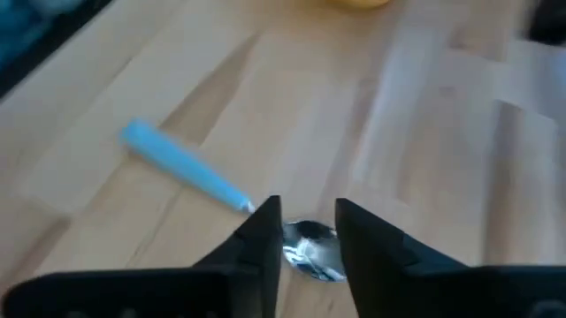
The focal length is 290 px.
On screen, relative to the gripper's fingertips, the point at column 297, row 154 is higher.
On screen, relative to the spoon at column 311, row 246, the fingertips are higher.
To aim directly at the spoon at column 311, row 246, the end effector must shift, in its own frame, down.
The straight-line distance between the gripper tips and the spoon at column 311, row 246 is 5.7 cm.
